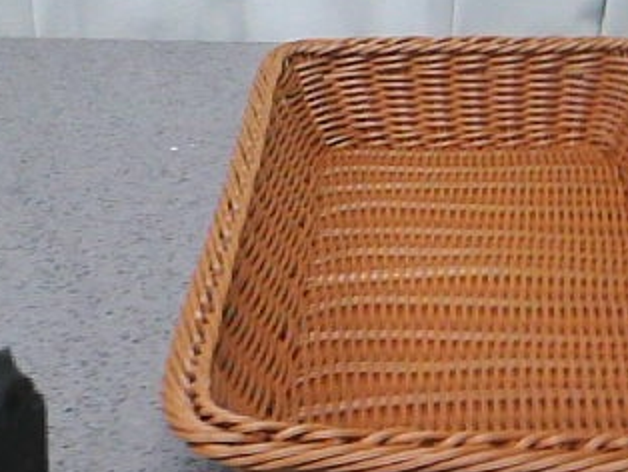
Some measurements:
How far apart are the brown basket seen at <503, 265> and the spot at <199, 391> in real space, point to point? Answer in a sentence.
The distance is about 0.199 metres.

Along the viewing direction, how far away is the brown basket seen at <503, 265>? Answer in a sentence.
I'd say 0.473 metres.

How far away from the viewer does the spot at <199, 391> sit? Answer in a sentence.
The depth is 0.327 metres.

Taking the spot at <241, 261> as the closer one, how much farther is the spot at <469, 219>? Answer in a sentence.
It's 0.105 metres deeper.

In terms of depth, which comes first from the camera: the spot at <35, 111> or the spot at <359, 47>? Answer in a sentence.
The closer one is the spot at <359, 47>.

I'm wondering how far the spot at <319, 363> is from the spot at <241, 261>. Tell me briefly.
Looks like 0.054 metres.

